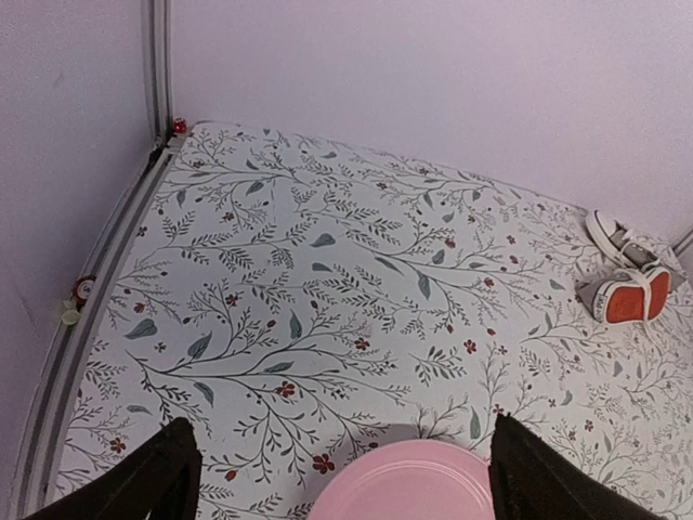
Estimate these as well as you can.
1. vertical distance from gripper axis to the round pink plate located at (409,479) (gripper frame)? In inches, please. Digits only. Positive means up.
-8.3
2. Give the along-axis distance from the fingertip plane to the round pink plate. In inches, please. Digits only.
4.2
3. Right or left: which way to slide the gripper toward the round pink plate?
right
